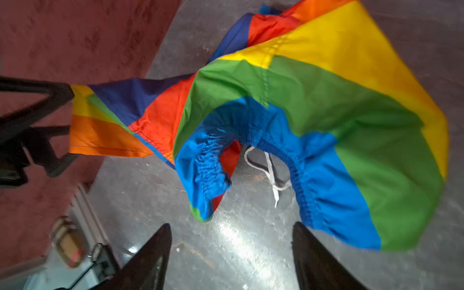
In the left-right direction, the white drawstring is displaced from the claw by 0.065 metres to the right.
Along the gripper's pointing direction, the white drawstring lies ahead of the fingertips by 0.150 metres.
